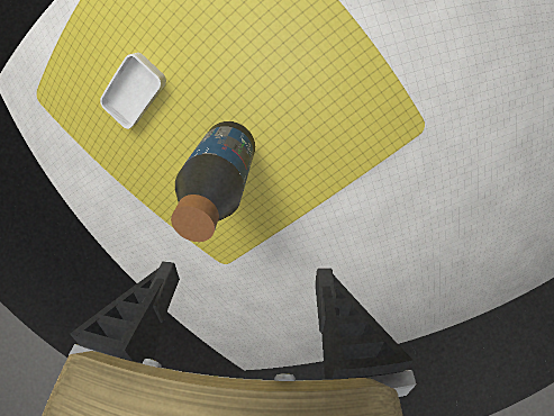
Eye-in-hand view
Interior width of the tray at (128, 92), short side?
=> 4.4 centimetres
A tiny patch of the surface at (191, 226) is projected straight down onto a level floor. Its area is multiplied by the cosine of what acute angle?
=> 0°
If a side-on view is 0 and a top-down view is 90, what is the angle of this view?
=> 53°
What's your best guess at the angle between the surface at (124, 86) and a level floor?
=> 0°
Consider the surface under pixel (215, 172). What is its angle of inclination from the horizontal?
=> 62°
